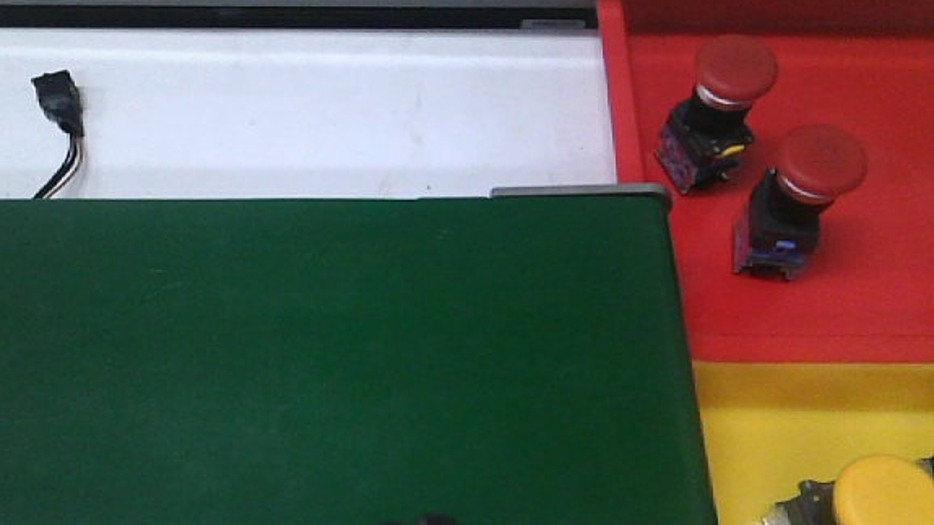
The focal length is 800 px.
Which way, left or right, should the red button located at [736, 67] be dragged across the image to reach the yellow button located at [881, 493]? right
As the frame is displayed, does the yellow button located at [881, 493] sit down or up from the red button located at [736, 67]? down
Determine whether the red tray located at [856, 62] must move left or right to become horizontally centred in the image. left
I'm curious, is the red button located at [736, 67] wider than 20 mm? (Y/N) Y
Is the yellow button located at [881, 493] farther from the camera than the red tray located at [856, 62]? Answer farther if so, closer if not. closer
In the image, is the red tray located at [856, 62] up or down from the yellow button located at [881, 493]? up
